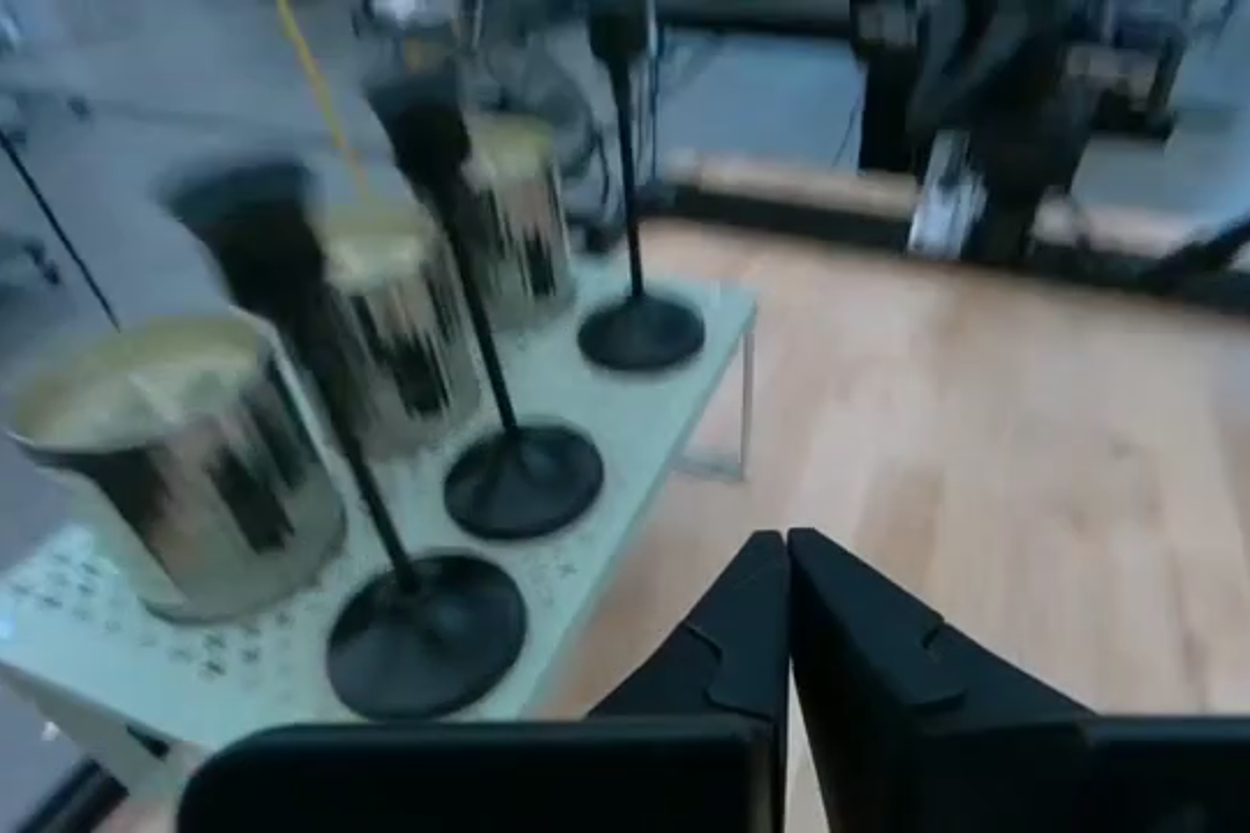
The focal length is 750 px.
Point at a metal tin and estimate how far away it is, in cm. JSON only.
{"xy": [188, 524], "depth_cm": 24.3}
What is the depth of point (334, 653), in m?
0.253
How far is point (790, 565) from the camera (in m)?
0.092
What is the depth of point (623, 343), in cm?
38.1
